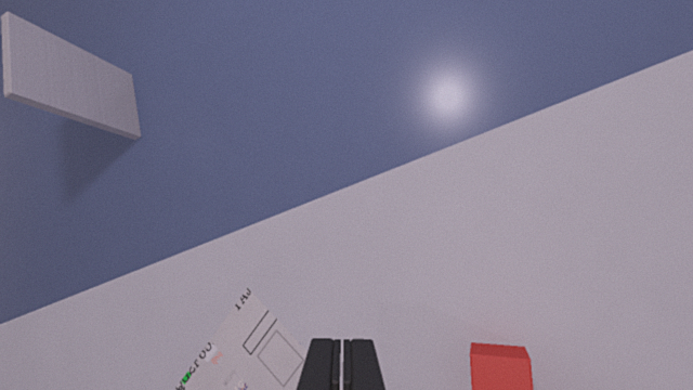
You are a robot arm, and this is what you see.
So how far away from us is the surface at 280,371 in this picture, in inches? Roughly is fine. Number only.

11

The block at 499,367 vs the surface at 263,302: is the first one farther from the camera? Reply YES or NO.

NO

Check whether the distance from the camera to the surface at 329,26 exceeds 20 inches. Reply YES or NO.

YES

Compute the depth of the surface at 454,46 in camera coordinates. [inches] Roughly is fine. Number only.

41

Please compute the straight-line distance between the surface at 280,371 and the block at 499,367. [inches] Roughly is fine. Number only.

7

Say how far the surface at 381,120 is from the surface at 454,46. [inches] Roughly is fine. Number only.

12

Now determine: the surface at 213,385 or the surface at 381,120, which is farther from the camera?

surface at 381,120

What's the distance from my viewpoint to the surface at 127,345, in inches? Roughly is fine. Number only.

14

